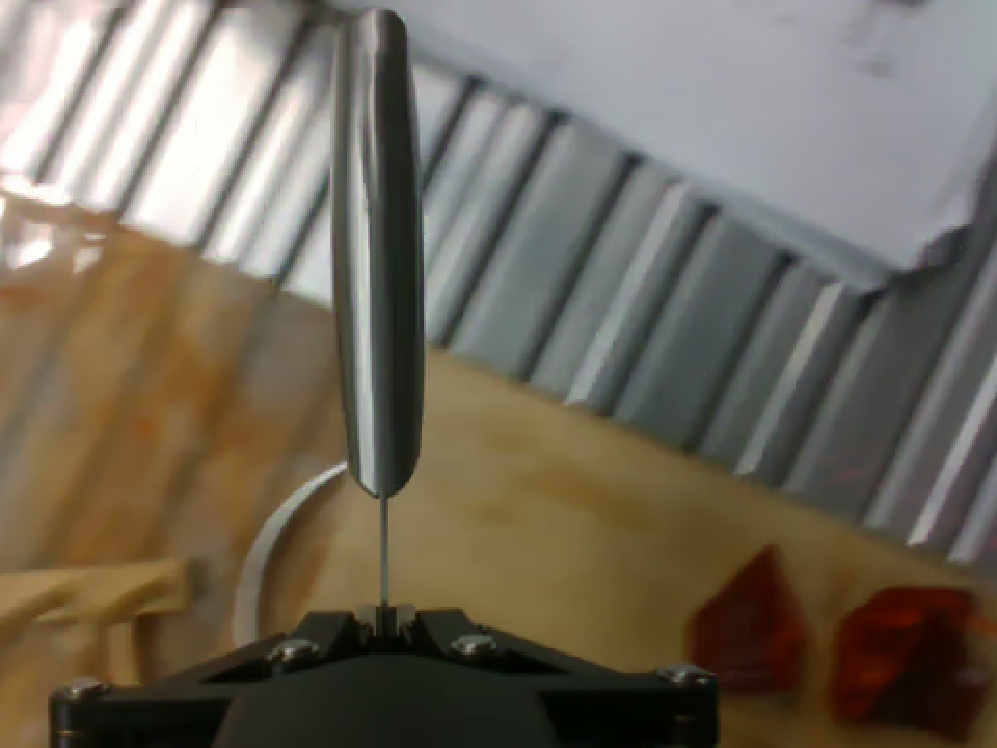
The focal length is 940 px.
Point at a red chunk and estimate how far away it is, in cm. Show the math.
Location: (750, 636)
Edges: (747, 566), (747, 692)
Size in pixels = 692 - 566 = 126 px
Actual size ~ 5.0 cm
Depth = focal length * actual size / size in pixels = 940 * 5.0 / 126 = 37.3 cm
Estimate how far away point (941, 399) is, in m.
0.41
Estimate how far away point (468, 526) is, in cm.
40.2
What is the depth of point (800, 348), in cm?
41.7
